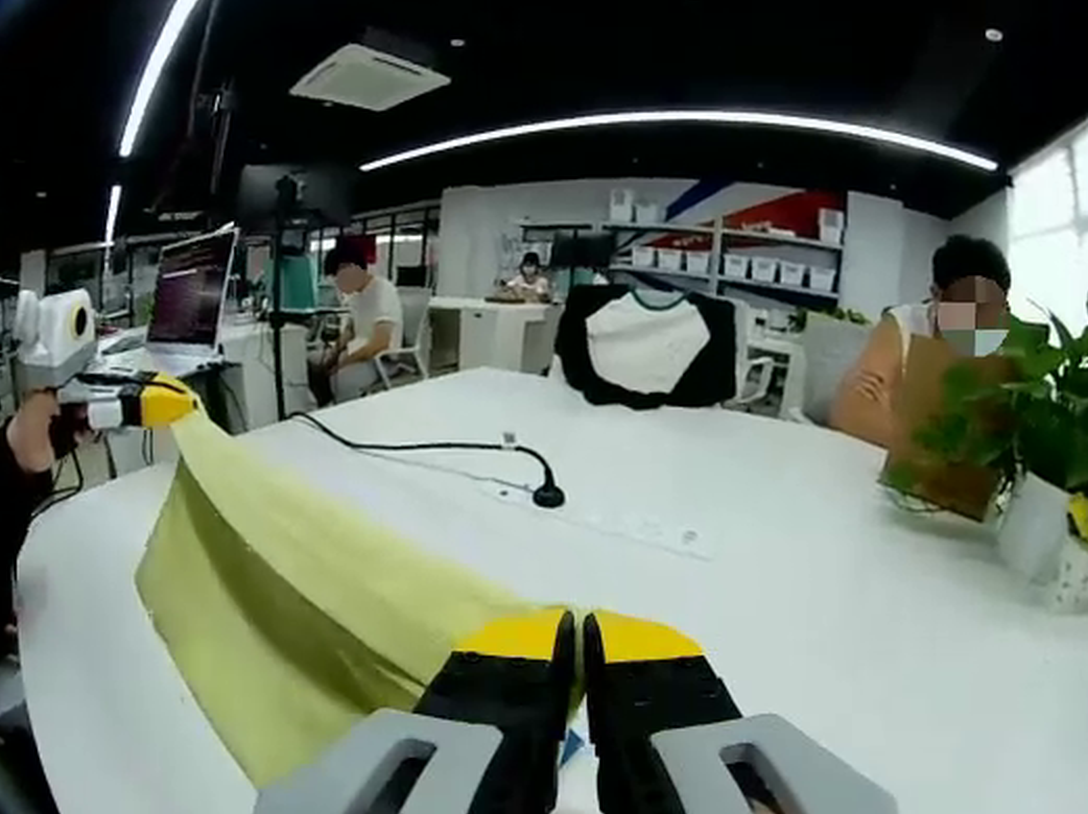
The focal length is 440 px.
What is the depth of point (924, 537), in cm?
43.1
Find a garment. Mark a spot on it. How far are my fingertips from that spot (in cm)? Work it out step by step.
Where the fingertips would meet: pixel (616, 591), depth ≈ 12.8 cm
Garment: pixel (633, 351), depth ≈ 109.1 cm
Ahead = object depth − fingertip depth = 109.1 − 12.8 = 96.3 cm
Right of the fingertips ≈ 12.3 cm
Down from the fingertips ≈ -20.5 cm
Total distance = √(ahead² + right² + down²) = √(96.3² + 12.3² + (-20.5)²) = 99.2 cm
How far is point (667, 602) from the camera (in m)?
0.35
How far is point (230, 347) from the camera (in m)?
1.55
